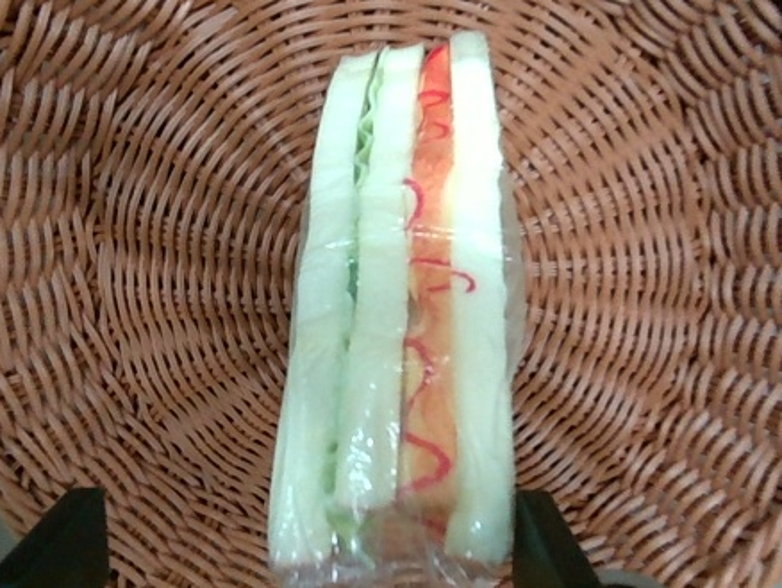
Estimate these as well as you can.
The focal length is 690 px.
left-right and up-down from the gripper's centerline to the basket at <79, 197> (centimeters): 9.0 to the left, 6.6 up
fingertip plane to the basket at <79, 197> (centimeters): 9.6
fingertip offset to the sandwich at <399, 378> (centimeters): 1.9 to the right, 3.2 up, 0.8 back
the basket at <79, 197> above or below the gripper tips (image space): above
